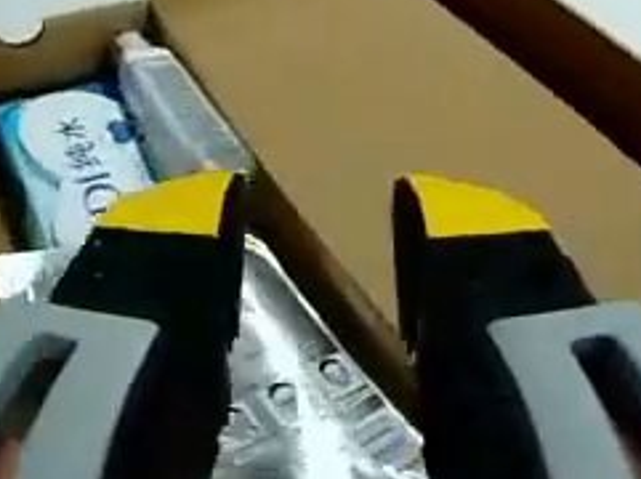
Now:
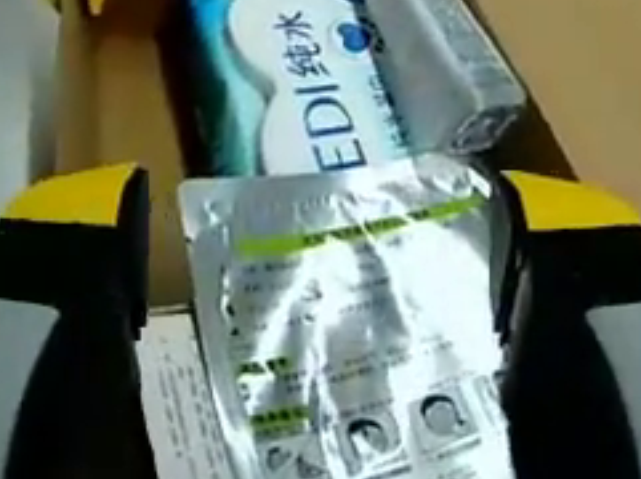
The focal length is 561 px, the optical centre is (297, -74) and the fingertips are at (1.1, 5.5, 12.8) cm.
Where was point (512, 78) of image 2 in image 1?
[240, 148]
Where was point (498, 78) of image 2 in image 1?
[227, 149]
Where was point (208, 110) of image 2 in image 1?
[18, 205]
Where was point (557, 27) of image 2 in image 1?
[284, 100]
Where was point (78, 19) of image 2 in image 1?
out of view
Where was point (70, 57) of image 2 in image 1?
out of view
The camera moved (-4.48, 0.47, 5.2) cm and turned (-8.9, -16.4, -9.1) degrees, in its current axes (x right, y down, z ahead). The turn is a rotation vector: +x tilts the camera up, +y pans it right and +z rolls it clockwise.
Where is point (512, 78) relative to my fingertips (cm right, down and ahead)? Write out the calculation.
Match in image 1: (240, 148)
Lens distortion: too large to triangulate
Depth ≈ 17.5 cm
Right of the camera ≈ 7.3 cm
Down from the camera ≈ 5.2 cm
From the fingertips = (right, down, depth) - fingertips = (7.3, 5.2, 17.5) - (1.1, 5.5, 12.8) = (6.2, -0.3, 4.7) cm
Would closing now pinch that exact spot? no
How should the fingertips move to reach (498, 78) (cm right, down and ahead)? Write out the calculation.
Match in image 1: (227, 149)
Lens distortion: too large to triangulate
Depth ≈ 17.4 cm
Right of the camera ≈ 6.7 cm
Down from the camera ≈ 5.1 cm
From the fingertips = (right, down, depth) - fingertips = (6.7, 5.1, 17.4) - (1.1, 5.5, 12.8) = (5.6, -0.4, 4.6) cm
Would closing now pinch that exact spot? no
